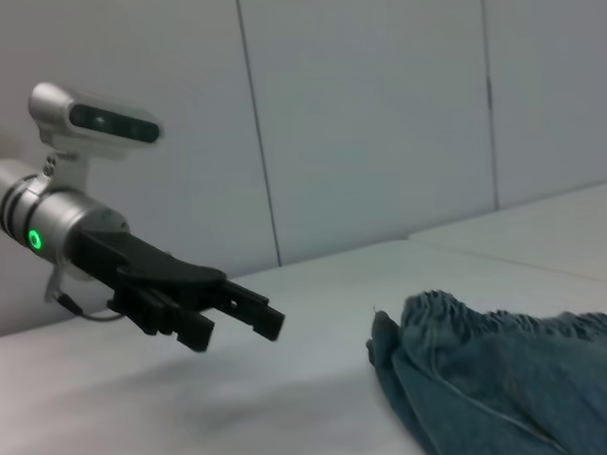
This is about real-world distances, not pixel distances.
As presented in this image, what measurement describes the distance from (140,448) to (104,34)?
0.50 metres

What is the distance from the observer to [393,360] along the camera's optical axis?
0.48 m

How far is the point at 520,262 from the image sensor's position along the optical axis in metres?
0.72

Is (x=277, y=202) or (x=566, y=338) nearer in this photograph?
(x=566, y=338)

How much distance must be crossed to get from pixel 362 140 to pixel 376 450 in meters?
0.57

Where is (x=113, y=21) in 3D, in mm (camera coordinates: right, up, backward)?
(-225, 245, -764)

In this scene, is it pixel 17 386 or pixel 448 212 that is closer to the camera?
pixel 17 386

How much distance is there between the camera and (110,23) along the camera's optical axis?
763 mm

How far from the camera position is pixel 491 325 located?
49.4 cm

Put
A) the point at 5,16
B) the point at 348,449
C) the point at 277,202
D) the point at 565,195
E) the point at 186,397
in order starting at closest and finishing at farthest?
1. the point at 348,449
2. the point at 186,397
3. the point at 5,16
4. the point at 277,202
5. the point at 565,195

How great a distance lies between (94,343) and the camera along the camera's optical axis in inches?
27.34

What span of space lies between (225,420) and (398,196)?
1.791 ft

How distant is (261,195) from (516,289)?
372mm

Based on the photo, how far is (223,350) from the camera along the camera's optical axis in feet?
2.03

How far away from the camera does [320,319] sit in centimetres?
65.3

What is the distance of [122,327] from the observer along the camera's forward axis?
2.416 ft

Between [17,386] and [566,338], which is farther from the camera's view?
[17,386]

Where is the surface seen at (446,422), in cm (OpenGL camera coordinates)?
(9.1, -12.3, -40.0)

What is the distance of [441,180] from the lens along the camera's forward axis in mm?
971

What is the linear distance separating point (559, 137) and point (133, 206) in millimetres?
691

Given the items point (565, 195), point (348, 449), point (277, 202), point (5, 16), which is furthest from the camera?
point (565, 195)

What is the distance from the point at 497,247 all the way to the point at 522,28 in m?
0.39

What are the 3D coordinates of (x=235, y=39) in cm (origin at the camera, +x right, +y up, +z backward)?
(-8.7, 24.1, -81.6)
